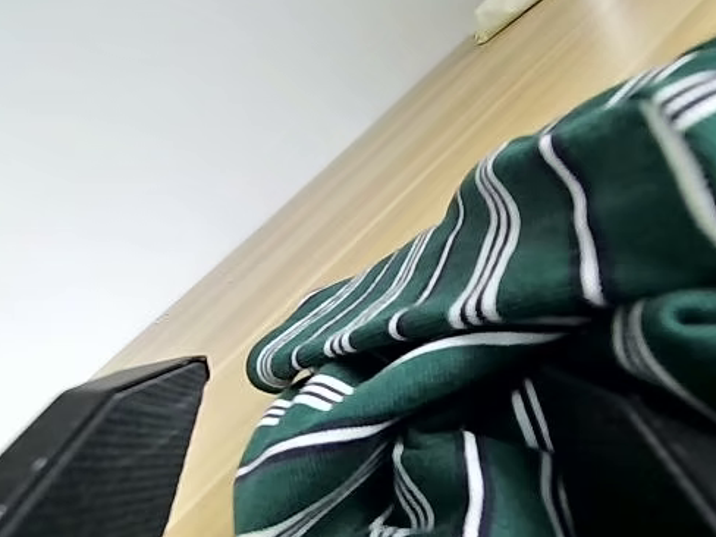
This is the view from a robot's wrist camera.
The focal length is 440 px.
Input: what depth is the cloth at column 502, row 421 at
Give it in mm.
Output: I'd say 80 mm.
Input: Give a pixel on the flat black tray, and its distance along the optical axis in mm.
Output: There isn't a flat black tray in this view.
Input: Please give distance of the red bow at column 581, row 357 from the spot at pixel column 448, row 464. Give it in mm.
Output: The camera can't see the red bow from here.
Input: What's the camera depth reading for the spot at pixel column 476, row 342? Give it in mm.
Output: Roughly 79 mm from the viewpoint.
